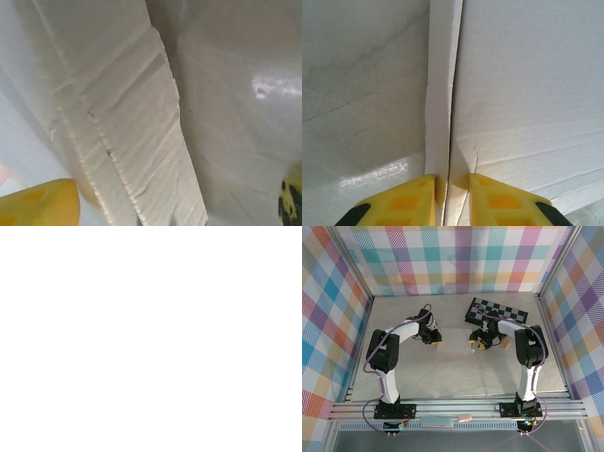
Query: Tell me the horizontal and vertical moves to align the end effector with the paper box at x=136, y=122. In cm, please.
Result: The end effector points straight at the paper box at x=136, y=122 after shifting 1.1 cm left and 2.5 cm up.
